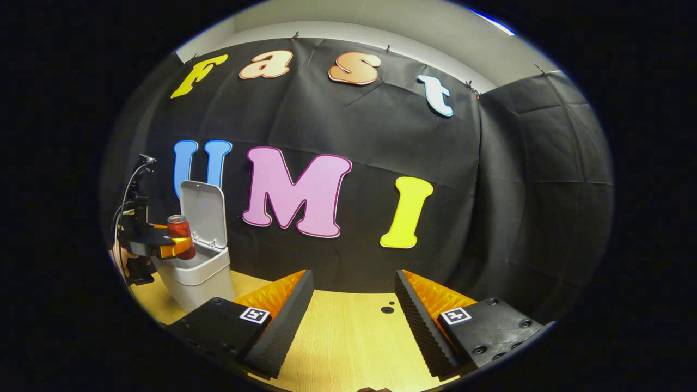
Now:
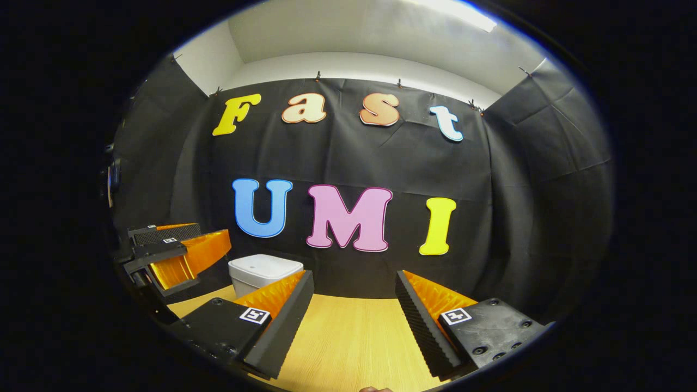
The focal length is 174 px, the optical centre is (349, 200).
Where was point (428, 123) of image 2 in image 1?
[412, 89]
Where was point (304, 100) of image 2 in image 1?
[269, 57]
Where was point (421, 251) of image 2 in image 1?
[382, 242]
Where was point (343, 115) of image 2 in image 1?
[308, 71]
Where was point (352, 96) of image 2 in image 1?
[325, 53]
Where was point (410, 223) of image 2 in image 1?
[372, 206]
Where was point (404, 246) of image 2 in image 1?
[361, 234]
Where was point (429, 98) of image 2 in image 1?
[420, 67]
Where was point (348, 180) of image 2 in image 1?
[297, 143]
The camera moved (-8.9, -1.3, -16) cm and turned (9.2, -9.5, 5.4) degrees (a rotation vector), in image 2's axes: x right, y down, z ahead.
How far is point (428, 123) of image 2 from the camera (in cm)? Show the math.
Match in image 1: (412, 89)
Lens distortion: too large to triangulate
Estimated depth ≈ 76.7 cm
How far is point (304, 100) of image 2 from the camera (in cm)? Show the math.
Match in image 1: (269, 57)
Lens distortion: too large to triangulate
Estimated depth ≈ 78.2 cm
